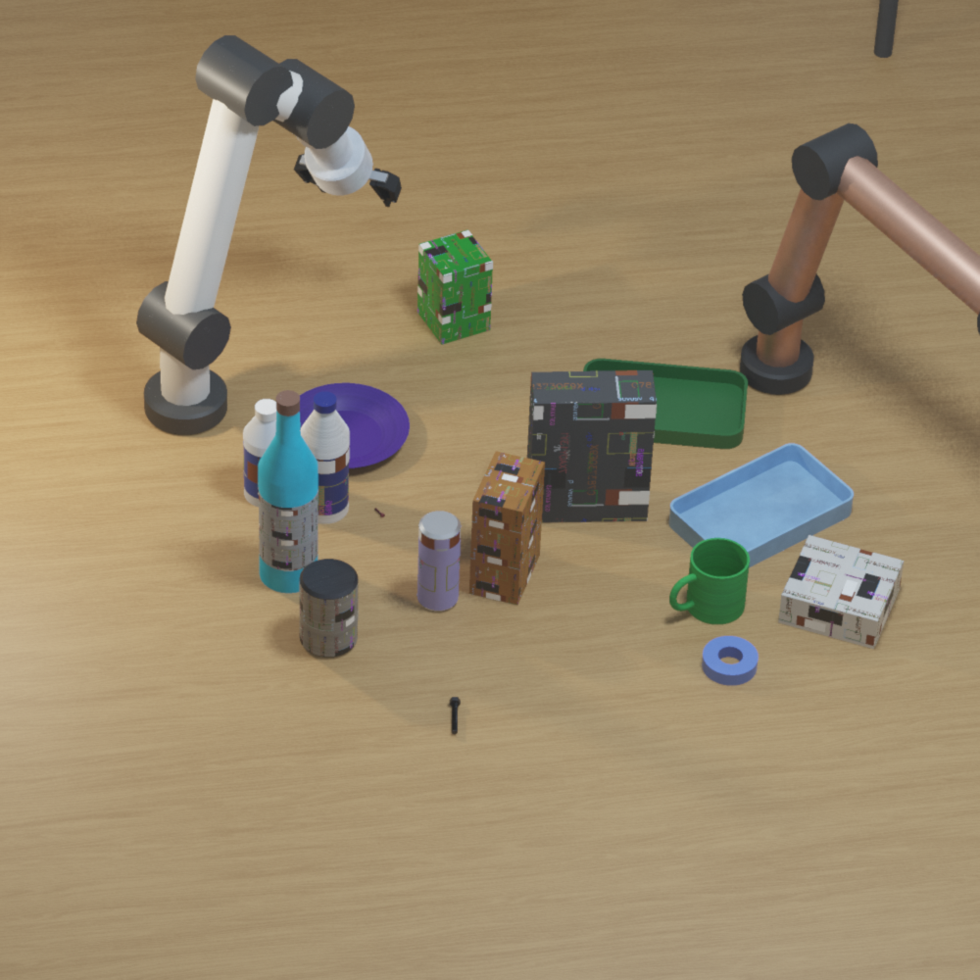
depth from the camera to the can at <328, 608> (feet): 16
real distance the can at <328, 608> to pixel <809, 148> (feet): 3
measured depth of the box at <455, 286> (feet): 18
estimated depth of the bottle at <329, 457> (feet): 17
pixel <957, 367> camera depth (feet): 18
